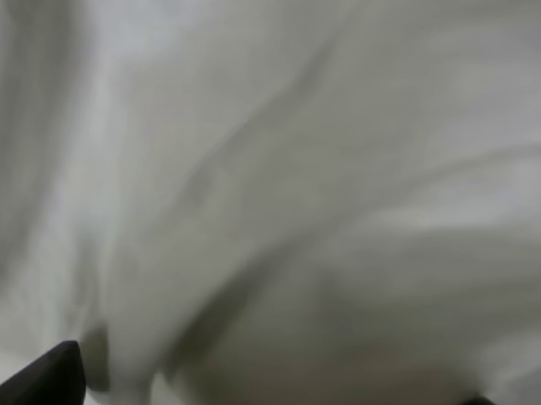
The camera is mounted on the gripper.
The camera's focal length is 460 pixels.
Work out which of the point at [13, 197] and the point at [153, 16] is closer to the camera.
The point at [153, 16].
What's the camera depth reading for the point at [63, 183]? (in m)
0.114 m.
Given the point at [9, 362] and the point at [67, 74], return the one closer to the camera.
The point at [67, 74].
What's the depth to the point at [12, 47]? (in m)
0.102 m.
